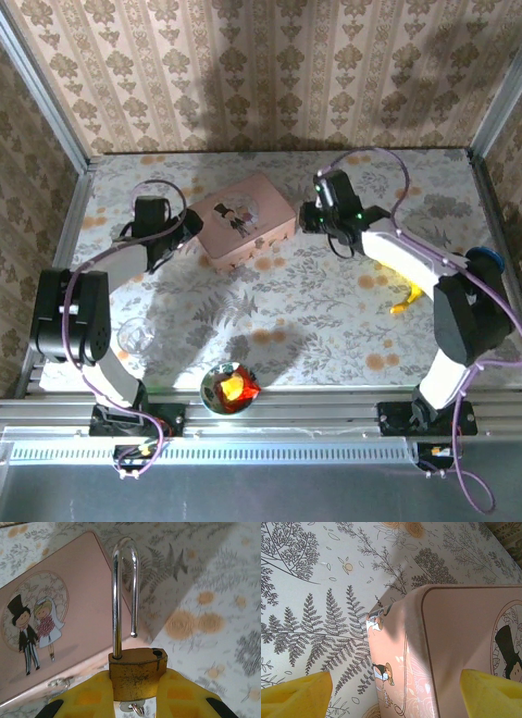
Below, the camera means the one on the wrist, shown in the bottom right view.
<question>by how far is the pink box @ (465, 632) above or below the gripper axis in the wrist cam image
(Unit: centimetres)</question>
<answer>Jog 2 centimetres up.</answer>
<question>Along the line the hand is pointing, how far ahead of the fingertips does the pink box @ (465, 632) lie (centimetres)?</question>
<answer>I'd say 2 centimetres.</answer>
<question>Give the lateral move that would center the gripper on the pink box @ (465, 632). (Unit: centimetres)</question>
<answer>I'd say 5 centimetres right.</answer>
